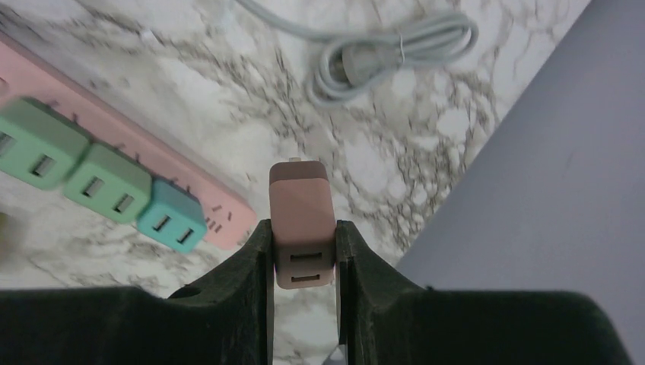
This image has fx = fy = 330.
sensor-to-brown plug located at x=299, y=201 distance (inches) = 5
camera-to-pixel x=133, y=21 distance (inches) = 9
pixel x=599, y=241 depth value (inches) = 14
